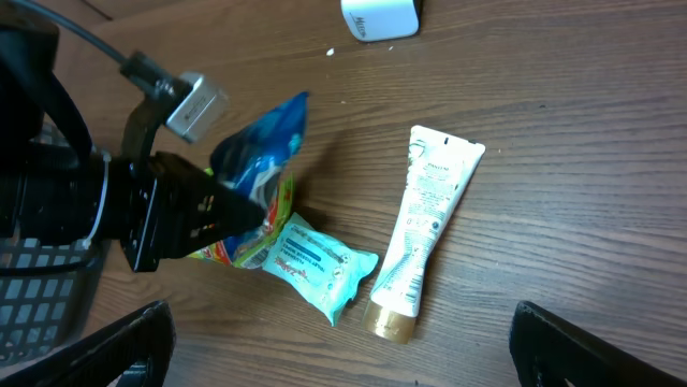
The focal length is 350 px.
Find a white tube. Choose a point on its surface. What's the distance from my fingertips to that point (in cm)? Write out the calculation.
Where the fingertips would meet: at (339, 319), depth ≈ 9.5 cm
White tube: at (444, 156), depth ≈ 35.3 cm
Ahead = object depth − fingertip depth = 35.3 − 9.5 = 25.8 cm
Right of the fingertips ≈ 10.7 cm
Down from the fingertips ≈ -7.1 cm
Distance = √(ahead² + right² + down²) = √(25.8² + 10.7² + (-7.1)²) = 28.8 cm
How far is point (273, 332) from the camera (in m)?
0.420
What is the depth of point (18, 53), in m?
0.159
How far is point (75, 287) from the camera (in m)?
0.562
